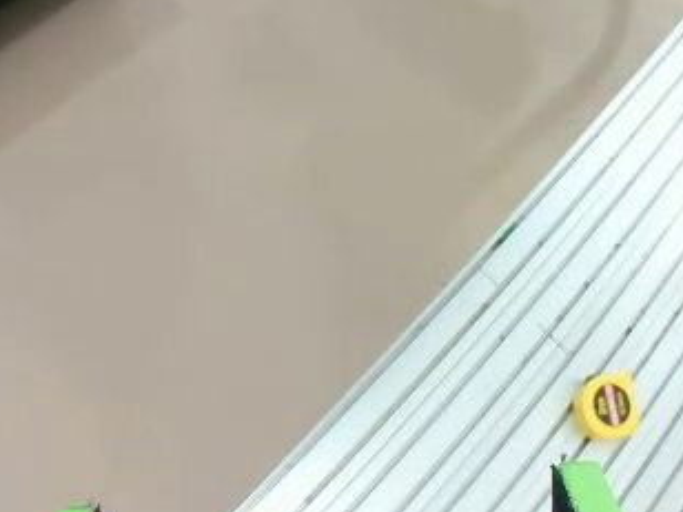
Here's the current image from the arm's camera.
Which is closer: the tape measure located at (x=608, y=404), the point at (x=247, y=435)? The point at (x=247, y=435)
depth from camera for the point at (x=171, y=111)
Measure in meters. Approx. 0.569 m
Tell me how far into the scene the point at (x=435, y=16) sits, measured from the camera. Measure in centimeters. Approx. 65.2 cm
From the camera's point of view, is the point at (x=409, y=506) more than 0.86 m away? No
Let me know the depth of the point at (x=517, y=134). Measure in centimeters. Approx. 62.6 cm
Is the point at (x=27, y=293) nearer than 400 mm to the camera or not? No
